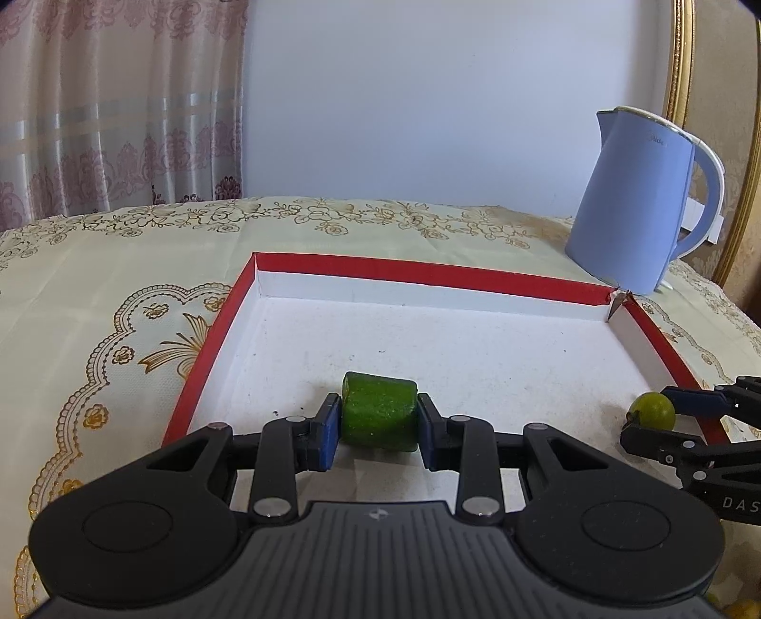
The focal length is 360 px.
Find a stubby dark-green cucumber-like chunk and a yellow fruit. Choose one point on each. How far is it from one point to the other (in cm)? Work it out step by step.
Stubby dark-green cucumber-like chunk: pixel (379, 404), depth ≈ 13.7 cm
Yellow fruit: pixel (651, 409), depth ≈ 16.5 cm
Gap in the image plane ≈ 16.9 cm
Depth gap = 16.5 - 13.7 = 2.8 cm
Total distance = √(gap in the image plane² + depth gap²) = √(16.9² + 2.8²) = 17.1 cm
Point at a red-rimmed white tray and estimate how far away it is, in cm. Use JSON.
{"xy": [508, 349], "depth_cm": 24.2}
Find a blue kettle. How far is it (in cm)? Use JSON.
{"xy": [624, 241], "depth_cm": 35.8}
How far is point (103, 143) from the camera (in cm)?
54.6
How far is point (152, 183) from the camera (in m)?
0.80
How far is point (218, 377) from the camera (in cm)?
17.2
